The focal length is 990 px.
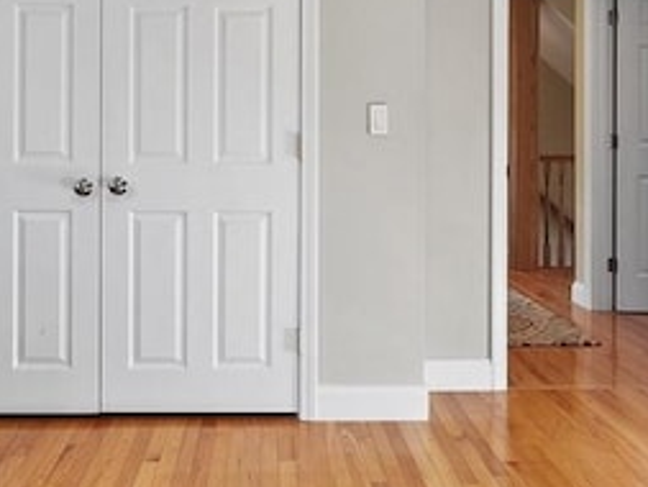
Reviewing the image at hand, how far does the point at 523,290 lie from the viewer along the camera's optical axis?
6.96 m

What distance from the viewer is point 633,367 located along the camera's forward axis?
15.8 ft

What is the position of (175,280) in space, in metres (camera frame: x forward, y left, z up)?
(3.81, 0.57, -0.14)

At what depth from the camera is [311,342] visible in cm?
384

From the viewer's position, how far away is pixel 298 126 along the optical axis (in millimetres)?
3774

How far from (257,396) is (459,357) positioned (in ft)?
3.16

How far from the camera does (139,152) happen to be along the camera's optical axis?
375 centimetres

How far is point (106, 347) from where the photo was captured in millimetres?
3817

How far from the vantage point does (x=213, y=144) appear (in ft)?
12.3

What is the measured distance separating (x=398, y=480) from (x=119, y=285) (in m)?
1.30

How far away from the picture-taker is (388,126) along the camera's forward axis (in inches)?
149

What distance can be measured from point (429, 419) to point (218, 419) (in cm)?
80

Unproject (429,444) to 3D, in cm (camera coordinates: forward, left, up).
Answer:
(360, -37, -70)

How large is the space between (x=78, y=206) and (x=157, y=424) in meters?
0.87

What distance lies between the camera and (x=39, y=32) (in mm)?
3669

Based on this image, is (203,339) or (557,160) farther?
(557,160)

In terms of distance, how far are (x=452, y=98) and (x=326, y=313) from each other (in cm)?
112

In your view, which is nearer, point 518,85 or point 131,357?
point 131,357

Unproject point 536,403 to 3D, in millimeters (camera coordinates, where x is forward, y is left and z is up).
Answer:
(4158, -859, -640)

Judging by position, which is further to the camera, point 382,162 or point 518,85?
point 518,85

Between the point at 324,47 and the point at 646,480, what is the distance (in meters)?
1.86
